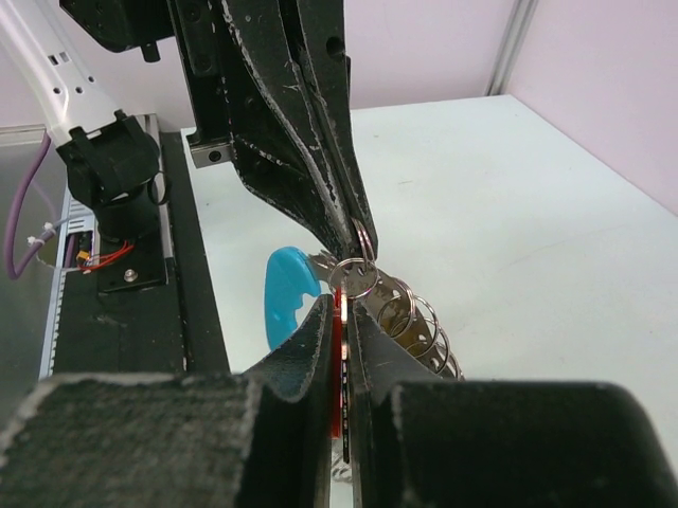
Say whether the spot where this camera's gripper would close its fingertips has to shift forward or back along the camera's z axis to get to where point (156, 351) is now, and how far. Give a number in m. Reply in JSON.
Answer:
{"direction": "forward", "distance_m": 0.258}

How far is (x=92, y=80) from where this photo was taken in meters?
0.41

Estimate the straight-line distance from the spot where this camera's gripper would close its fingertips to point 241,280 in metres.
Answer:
0.36

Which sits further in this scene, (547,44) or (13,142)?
(547,44)

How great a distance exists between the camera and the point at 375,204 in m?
0.60

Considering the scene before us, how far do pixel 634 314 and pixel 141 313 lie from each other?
56.6 centimetres

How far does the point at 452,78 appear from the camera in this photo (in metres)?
0.90

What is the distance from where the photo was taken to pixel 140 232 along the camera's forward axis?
0.50 m

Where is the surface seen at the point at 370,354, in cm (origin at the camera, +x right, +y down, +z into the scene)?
(0.6, 2.1, 9.0)

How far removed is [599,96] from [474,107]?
22.3cm

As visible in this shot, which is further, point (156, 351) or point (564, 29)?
point (564, 29)

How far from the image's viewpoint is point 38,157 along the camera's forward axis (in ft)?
1.45

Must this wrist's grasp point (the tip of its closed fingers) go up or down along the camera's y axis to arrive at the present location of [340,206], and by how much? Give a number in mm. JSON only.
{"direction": "up", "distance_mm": 36}

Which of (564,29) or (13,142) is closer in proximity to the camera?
(13,142)

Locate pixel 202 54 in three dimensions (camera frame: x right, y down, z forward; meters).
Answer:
(-0.056, -0.081, 0.164)

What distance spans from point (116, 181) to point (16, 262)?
177mm

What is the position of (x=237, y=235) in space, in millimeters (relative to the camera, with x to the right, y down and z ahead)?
(-137, -27, 538)

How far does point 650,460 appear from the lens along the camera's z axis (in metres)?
0.03

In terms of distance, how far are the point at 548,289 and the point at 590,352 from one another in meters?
0.09

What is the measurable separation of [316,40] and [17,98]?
706 mm

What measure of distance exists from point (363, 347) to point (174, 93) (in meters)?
0.76

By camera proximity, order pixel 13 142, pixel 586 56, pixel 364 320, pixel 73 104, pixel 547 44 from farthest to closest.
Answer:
pixel 547 44
pixel 586 56
pixel 13 142
pixel 73 104
pixel 364 320

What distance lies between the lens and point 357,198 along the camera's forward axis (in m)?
0.16

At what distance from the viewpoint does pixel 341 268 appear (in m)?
0.16

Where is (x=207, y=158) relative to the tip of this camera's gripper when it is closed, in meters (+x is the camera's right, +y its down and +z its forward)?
(-0.064, -0.064, 0.049)

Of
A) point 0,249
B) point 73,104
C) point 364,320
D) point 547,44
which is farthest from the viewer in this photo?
point 547,44

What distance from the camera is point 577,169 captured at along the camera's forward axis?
0.71 meters
